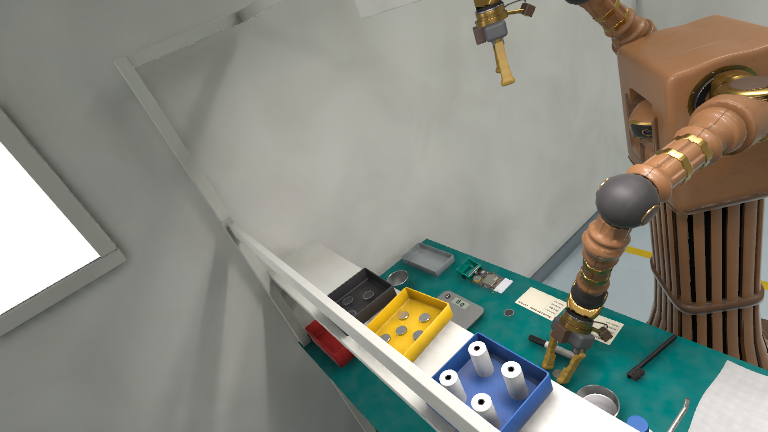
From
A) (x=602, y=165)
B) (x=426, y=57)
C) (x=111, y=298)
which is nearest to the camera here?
(x=111, y=298)

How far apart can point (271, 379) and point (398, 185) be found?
83.1cm

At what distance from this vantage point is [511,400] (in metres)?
0.665

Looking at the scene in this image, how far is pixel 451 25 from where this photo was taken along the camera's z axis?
5.210ft

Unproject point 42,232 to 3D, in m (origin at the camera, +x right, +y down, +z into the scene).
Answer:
(-0.820, 0.040, 1.009)

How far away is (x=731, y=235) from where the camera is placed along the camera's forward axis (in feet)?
3.440

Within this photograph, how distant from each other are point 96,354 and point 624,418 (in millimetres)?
1304

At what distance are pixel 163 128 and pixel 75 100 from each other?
0.657 feet

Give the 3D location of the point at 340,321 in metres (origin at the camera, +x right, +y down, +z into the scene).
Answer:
(-0.070, 0.169, 0.674)

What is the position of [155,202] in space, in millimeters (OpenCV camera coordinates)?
(-621, -37, 1142)

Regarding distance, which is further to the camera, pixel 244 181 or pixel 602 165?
pixel 602 165

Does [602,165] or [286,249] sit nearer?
[286,249]

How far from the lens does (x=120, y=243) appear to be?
1.115 m

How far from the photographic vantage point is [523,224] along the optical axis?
2.105 meters

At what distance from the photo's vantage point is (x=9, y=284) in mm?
994

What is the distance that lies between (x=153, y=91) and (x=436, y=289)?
3.323ft

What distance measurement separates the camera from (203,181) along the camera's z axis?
1.121 meters

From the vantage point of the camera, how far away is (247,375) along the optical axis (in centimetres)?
140.8

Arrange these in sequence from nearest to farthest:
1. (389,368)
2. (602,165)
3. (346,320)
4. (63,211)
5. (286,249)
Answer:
(389,368), (346,320), (63,211), (286,249), (602,165)

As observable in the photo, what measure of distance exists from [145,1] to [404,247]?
1141 mm

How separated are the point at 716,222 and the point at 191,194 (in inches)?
54.12

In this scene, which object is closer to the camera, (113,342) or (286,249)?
(113,342)

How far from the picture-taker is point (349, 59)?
1.379 m
